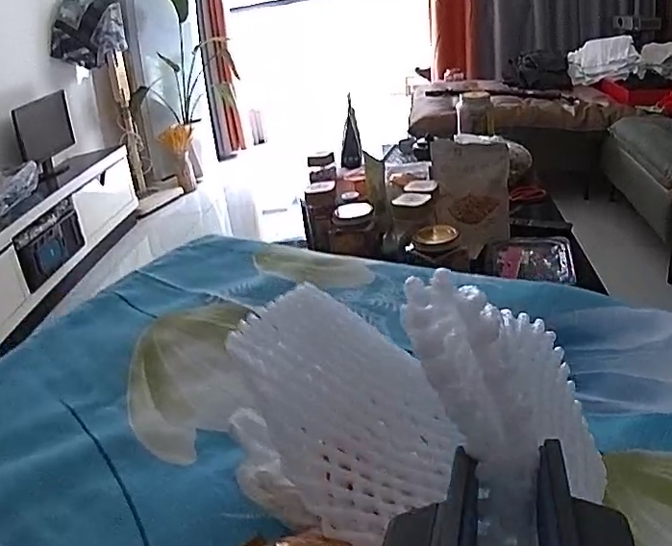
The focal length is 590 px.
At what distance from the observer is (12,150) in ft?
8.105

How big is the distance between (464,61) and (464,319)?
3.599m

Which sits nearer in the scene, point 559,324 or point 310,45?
point 559,324

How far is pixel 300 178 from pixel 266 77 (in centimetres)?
112.3

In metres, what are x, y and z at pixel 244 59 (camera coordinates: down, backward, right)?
(-1.417, -3.779, -0.674)

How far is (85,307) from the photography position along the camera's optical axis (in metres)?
0.468

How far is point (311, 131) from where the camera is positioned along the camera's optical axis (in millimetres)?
3957

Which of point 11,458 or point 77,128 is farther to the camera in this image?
point 77,128

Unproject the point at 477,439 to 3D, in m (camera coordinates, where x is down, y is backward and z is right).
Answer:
(0.034, -0.114, 0.028)

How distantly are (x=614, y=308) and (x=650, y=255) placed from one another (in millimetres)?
1742

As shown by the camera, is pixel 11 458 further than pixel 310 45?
No

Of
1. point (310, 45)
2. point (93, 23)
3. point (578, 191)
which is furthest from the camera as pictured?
point (310, 45)

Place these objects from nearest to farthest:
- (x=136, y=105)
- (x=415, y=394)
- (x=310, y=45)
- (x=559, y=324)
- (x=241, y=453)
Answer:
1. (x=415, y=394)
2. (x=241, y=453)
3. (x=559, y=324)
4. (x=136, y=105)
5. (x=310, y=45)

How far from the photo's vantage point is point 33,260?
7.001 ft

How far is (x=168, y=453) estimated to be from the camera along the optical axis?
29.4cm

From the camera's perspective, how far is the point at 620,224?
2054 mm

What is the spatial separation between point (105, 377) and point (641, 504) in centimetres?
32.6

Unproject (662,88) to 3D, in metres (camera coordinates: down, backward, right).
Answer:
(-0.859, -2.245, 1.395)

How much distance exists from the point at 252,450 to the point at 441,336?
0.162 meters

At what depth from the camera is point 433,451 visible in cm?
15.4

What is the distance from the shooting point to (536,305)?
1.170 feet

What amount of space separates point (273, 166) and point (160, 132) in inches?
28.72

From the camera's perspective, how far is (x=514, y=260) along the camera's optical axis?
1.072m
